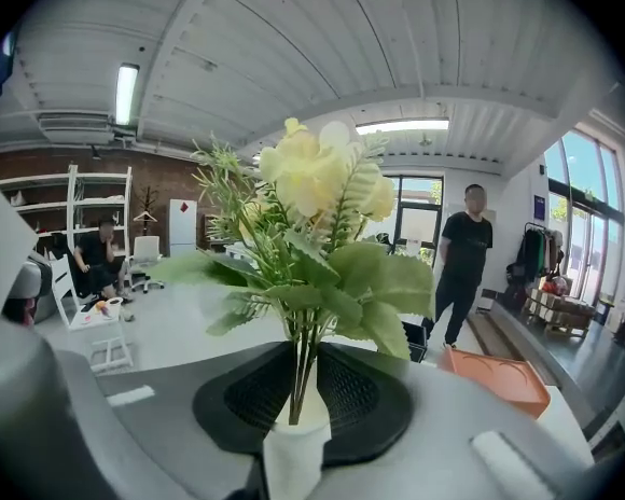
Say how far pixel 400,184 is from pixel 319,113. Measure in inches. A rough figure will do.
Somewhere around 94 inches.
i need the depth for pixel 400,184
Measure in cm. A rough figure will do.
Around 333 centimeters.
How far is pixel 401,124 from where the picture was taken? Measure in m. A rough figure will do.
1.59 meters or so.
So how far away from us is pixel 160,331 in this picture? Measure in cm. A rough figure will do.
It's about 110 centimeters away.
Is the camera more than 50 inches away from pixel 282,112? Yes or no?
Yes
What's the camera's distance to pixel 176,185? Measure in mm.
Depth: 2753 millimeters.
